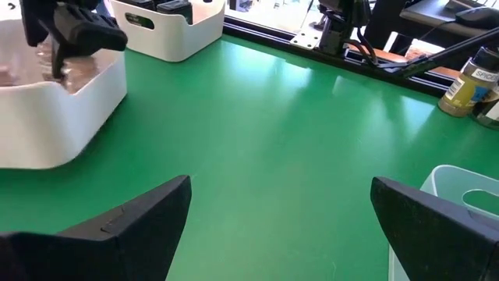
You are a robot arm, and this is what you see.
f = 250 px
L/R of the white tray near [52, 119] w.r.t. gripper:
left
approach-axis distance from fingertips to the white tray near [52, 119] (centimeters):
12
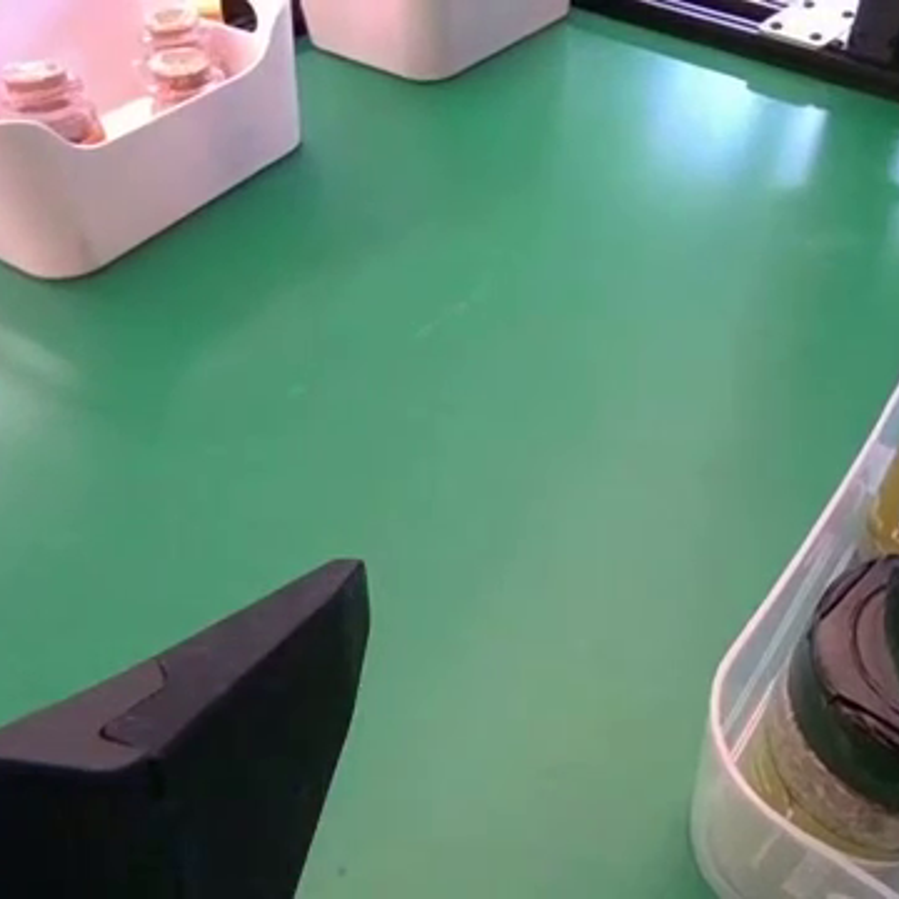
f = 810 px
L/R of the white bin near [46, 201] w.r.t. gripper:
left
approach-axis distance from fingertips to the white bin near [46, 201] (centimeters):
28
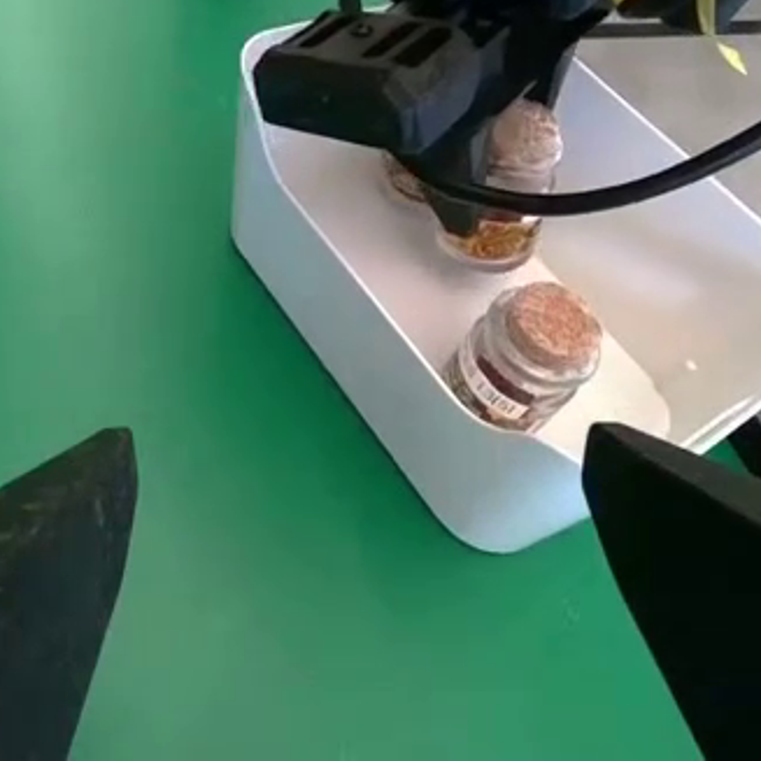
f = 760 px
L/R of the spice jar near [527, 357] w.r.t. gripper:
right
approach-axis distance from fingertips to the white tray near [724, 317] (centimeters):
17
